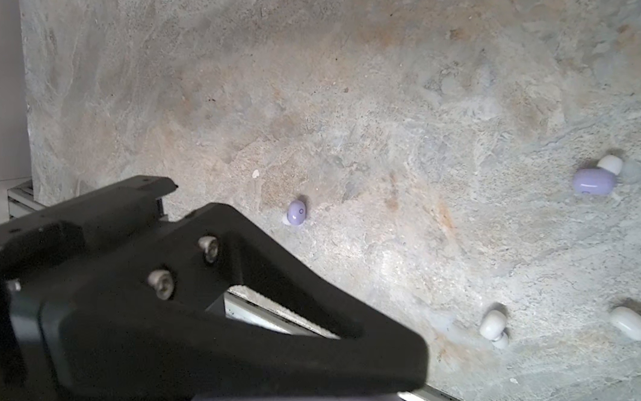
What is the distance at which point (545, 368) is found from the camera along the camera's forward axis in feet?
1.001

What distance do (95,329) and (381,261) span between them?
11.43 inches

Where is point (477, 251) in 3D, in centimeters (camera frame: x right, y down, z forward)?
(11.6, 3.7, 31.3)

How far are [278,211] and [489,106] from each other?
19.9 centimetres

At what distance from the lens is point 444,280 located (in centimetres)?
32.8

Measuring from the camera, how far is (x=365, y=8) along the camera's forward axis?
12.71 inches

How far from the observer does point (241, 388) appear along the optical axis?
82mm

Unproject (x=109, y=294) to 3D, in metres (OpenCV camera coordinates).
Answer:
(-0.044, 0.019, 0.081)

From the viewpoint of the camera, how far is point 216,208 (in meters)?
0.122

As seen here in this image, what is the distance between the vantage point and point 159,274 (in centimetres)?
9.1

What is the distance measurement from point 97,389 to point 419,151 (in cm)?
27.9

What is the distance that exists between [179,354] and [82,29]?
528mm

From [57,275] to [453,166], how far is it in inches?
10.93

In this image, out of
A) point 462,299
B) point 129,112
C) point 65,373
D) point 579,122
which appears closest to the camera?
point 65,373

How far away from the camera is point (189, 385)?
3.21 inches

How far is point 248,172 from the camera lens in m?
0.400

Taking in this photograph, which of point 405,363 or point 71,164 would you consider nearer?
point 405,363

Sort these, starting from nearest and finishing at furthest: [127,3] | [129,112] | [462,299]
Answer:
[462,299] < [127,3] < [129,112]

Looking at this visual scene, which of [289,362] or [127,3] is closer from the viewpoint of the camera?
[289,362]

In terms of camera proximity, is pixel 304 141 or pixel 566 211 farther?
pixel 304 141

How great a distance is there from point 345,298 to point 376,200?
0.800 feet

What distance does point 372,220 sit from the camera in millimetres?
348

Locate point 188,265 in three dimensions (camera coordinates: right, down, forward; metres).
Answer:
(-0.035, 0.016, 0.102)
